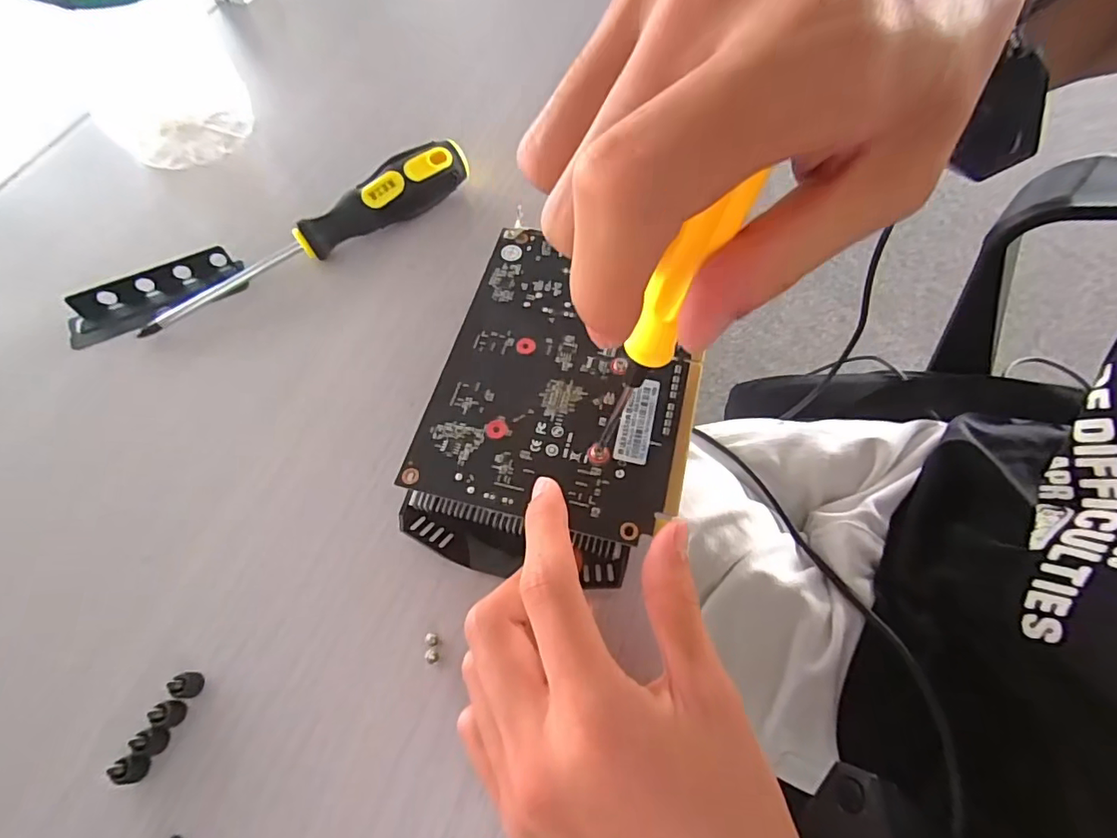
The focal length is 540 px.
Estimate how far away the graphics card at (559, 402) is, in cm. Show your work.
Opposite edges: (541, 232), (411, 539)
Actual span across the line of sight ≈ 15.3 cm
Span in pixels = √((541 - 411)² + (539 - 232)²) = 333 px
Depth = focal length · actual span / span in pixels = 540 · 15.3 / 333 = 24.8 cm
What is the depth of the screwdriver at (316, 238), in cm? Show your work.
Opposite edges: (139, 330), (468, 165)
Actual span across the line of sight ≈ 20.7 cm
Span in pixels = √((468 - 139)² + (330 - 165)²) = 368 px
Depth = focal length · actual span / span in pixels = 540 · 20.7 / 368 = 30.4 cm
